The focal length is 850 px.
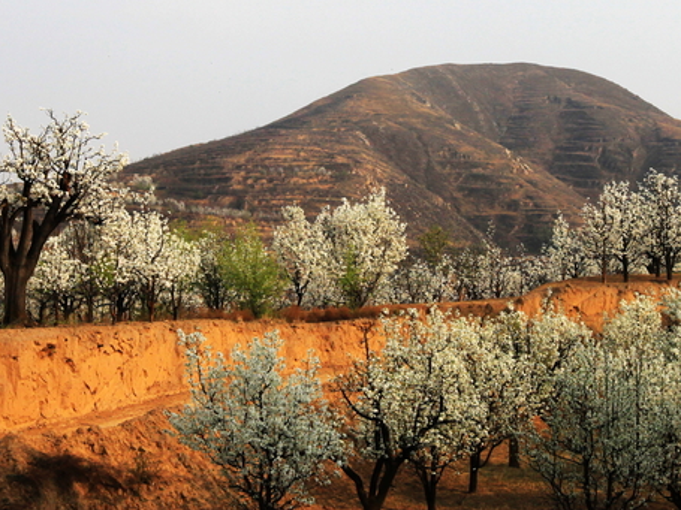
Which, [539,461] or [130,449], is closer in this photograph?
[539,461]

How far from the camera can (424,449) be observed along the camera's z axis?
97.3 feet

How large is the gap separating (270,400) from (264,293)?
34154mm

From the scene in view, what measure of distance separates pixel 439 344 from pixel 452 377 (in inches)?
48.0

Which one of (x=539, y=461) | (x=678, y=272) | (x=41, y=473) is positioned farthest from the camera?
(x=678, y=272)

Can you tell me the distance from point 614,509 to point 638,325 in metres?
12.9

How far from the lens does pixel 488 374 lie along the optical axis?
1339 inches

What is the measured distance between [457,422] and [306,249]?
40312 millimetres

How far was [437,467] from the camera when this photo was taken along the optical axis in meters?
33.8

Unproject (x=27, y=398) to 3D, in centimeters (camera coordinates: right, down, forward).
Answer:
(-1213, 562, 3516)

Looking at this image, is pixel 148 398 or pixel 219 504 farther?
pixel 148 398

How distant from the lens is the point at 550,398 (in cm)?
3419

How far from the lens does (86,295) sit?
60.0 meters

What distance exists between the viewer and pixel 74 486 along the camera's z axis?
30513mm

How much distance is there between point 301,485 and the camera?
24.6 meters

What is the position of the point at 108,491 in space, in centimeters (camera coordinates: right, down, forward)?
(-808, 833, 3137)

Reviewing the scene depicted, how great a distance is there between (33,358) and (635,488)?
24044 millimetres

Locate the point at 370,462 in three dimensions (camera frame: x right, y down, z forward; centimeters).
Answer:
(145, 970, 3999)

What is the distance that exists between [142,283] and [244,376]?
29094mm

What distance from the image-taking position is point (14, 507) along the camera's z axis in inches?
1097

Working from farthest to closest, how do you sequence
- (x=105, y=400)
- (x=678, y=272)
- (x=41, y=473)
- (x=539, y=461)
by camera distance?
(x=678, y=272) → (x=105, y=400) → (x=41, y=473) → (x=539, y=461)

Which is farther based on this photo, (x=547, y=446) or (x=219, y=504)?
(x=219, y=504)

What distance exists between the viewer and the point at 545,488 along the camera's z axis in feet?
118
